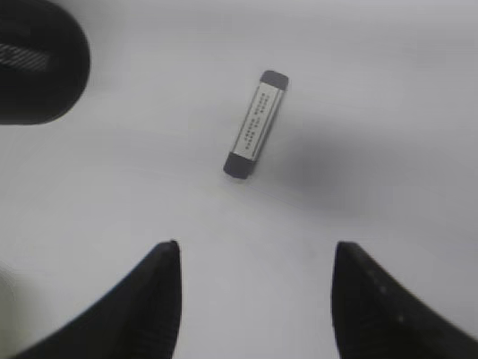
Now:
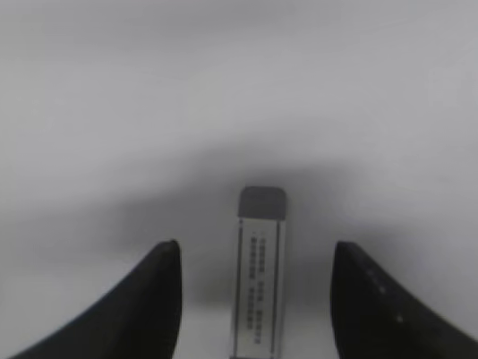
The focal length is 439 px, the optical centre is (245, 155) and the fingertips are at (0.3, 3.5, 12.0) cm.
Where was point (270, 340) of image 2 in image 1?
[254, 149]
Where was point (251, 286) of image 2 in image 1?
[253, 118]
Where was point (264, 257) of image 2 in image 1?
[265, 105]
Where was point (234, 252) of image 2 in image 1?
[250, 98]
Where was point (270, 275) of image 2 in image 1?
[265, 115]
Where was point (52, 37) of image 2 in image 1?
out of view
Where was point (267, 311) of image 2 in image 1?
[257, 133]
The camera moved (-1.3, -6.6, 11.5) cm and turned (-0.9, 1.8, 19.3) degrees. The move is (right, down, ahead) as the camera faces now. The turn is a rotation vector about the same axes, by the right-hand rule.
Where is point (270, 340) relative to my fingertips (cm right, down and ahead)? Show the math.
Match in image 1: (254, 149)
Lens distortion: small
Without the rotation = (254, 149) rotated by (0.9, -1.8, -19.3) degrees = (237, 142)
Disparity in y = 142 - 340 = -198 px
Pixels from centre = 142 - 155 = -13 px
Depth = (focal length * move down - pixels from centre * move ahead) / disparity = (439 * (-6.6) - (-13) * 11.5) / (-198) = (-2897.4 - (-149.5)) / (-198) = -2747.9 / (-198) = 13.9 cm
Right of the camera = (x - centre x) * depth / focal length = (270 - 245) * 13.9 / 439 = 0.8 cm
Down from the camera = (y - centre y) * depth / focal length = (340 - 155) * 13.9 / 439 = 5.9 cm
From the fingertips = (right, down, depth) - fingertips = (0.8, 5.9, 13.9) - (0.3, 3.5, 12.0) = (0.5, 2.4, 1.9) cm
Between the fingers? no
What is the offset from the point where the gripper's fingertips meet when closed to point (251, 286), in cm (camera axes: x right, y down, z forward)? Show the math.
Match in image 1: (253, 118)
Lens distortion: small
Without the rotation = (253, 118) rotated by (0.9, -1.8, -19.3) degrees = (226, 113)
Disparity in y = 113 - 286 = -173 px
Pixels from centre = 113 - 155 = -42 px
Depth = (focal length * move down - pixels from centre * move ahead) / disparity = (439 * (-6.6) - (-42) * 11.5) / (-173) = (-2897.4 - (-483)) / (-173) = -2414.4 / (-173) = 14.0 cm
Right of the camera = (x - centre x) * depth / focal length = (251 - 245) * 14.0 / 439 = 0.2 cm
Down from the camera = (y - centre y) * depth / focal length = (286 - 155) * 14.0 / 439 = 4.2 cm
From the fingertips = (right, down, depth) - fingertips = (0.2, 4.2, 14.0) - (0.3, 3.5, 12.0) = (-0.1, 0.7, 2.0) cm
Between the fingers? no
